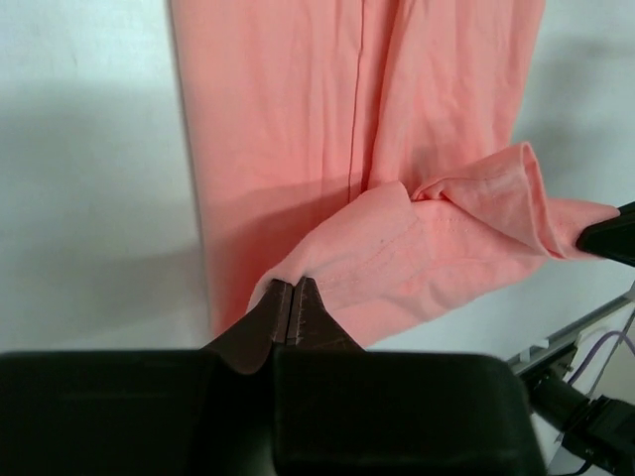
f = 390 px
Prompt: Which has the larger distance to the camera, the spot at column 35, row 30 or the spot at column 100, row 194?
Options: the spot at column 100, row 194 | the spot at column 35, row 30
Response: the spot at column 100, row 194

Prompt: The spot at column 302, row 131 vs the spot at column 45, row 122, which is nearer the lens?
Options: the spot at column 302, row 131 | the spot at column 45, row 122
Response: the spot at column 45, row 122

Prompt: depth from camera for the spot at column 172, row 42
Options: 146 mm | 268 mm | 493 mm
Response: 146 mm

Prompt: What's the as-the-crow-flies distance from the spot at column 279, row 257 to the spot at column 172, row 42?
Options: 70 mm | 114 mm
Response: 114 mm

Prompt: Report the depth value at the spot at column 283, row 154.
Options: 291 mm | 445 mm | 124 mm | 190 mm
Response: 190 mm

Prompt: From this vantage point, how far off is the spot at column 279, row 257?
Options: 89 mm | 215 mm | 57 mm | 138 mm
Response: 215 mm

